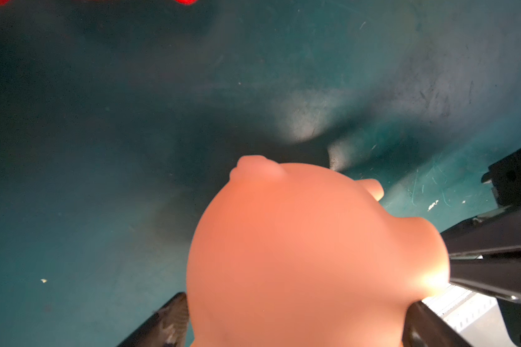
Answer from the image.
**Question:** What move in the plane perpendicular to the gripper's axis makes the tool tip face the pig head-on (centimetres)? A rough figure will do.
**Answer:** 0cm right, 3cm up.

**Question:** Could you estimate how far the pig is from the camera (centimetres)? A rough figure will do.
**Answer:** 8cm.

